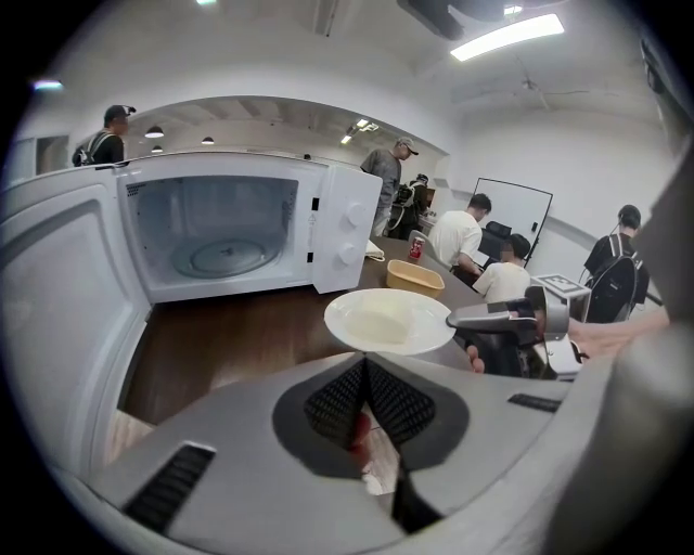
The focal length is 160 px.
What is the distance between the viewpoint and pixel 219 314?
0.784ft

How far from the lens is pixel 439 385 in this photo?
6.2cm

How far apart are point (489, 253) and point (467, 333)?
2.086 meters

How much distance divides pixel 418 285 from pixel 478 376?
35.9 cm

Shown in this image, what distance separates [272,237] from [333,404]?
0.422 metres

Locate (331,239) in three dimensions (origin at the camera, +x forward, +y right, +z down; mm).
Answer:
(276, -40, -67)

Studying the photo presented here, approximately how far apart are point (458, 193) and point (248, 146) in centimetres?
423.7

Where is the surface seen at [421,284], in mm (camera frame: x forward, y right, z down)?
(399, 171, 18)

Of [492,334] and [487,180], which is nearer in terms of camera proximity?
[492,334]

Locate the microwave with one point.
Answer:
[218, 233]

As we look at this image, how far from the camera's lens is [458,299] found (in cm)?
46.2

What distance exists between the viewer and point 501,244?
151.1cm

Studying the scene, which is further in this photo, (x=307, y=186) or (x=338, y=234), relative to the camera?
(x=338, y=234)

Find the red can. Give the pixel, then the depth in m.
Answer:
(415, 247), 0.660 m

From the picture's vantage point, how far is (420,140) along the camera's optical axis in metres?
1.945

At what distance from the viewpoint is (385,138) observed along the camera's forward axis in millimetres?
3173

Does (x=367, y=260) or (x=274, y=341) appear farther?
(x=367, y=260)

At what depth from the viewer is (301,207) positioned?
0.249 m

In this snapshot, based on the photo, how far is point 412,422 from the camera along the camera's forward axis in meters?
0.061
